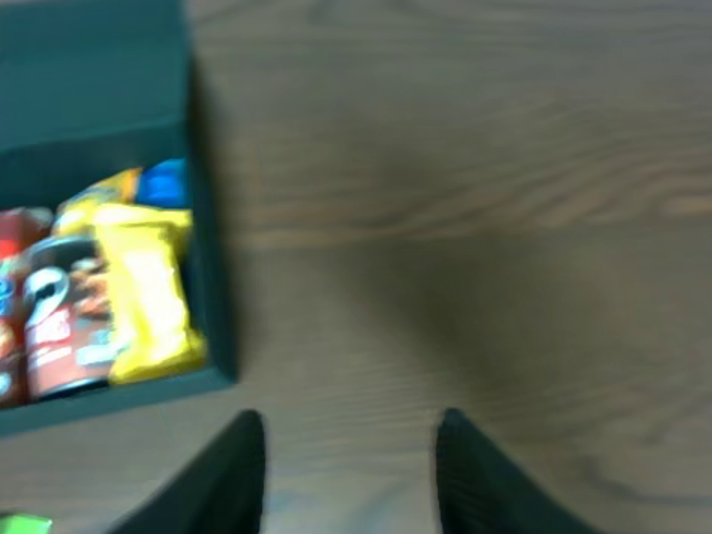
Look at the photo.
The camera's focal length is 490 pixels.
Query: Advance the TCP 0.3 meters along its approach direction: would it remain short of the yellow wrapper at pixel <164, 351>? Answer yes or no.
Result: no
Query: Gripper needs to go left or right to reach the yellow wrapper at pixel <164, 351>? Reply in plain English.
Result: The yellow wrapper at pixel <164, 351> is positioned to the gripper's left.
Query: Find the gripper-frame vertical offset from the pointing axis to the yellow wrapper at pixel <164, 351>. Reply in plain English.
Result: The gripper's vertical error to the yellow wrapper at pixel <164, 351>, expressed in its own frame, is 0.098 meters down.
